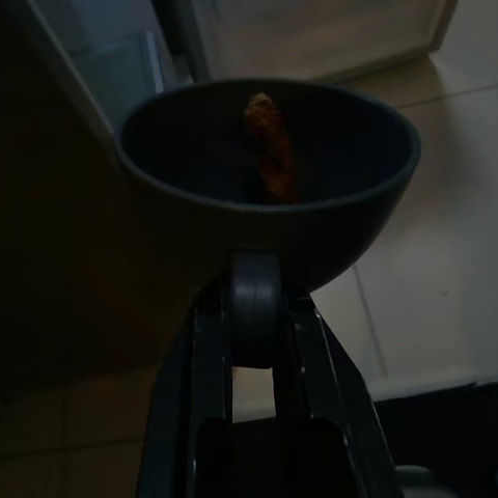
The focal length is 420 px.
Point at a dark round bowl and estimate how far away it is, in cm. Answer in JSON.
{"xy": [326, 230], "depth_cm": 10.2}
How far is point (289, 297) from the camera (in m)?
0.097
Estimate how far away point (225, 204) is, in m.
0.097
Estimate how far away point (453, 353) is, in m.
0.649
